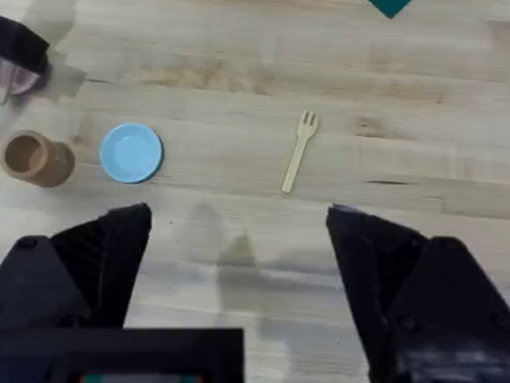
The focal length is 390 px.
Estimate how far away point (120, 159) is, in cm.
49.8
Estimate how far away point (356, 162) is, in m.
0.495
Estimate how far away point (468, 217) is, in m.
0.480
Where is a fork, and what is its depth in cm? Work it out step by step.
Position in the image: (298, 151)
Edge pixels: (291, 191), (311, 111)
Size in pixels = √((311 − 291)² + (191 − 111)²) = 82 px
Actual size ≈ 10.8 cm
Depth = focal length × actual size / size in pixels = 390 × 10.8 / 82 = 51.4 cm
